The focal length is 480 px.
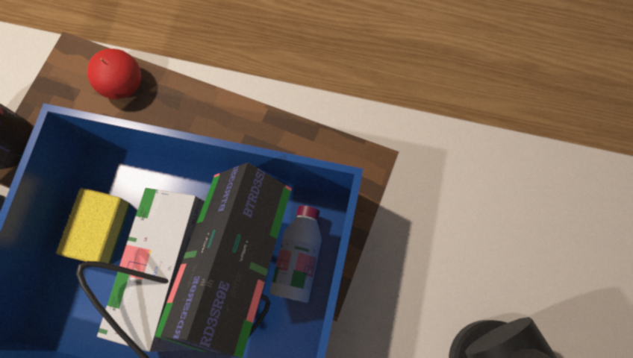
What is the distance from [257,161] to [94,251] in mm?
244

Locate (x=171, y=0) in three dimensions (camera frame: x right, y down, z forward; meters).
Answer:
(-0.446, -0.550, 1.485)

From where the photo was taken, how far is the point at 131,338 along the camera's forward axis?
19.82 inches

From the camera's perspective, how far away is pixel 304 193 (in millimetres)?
678

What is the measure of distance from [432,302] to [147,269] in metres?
0.362

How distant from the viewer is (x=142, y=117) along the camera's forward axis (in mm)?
717

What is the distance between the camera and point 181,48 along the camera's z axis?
144.1cm

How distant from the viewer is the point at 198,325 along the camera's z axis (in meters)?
0.454

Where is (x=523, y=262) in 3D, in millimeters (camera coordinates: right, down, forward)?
(279, 112, 651)

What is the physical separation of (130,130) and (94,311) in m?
0.248

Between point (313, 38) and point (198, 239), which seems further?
point (313, 38)

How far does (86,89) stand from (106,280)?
29.2cm

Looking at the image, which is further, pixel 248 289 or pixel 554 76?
pixel 554 76

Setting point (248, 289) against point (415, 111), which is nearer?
point (248, 289)

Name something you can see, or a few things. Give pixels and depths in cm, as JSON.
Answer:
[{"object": "bottle", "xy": [298, 256], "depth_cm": 60.5}, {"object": "box", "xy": [226, 263], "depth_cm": 48.6}, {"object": "sponge", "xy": [93, 227], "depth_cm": 63.3}]

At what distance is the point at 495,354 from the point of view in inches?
19.38

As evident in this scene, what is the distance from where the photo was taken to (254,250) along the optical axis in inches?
20.12

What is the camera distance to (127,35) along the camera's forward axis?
57.31 inches
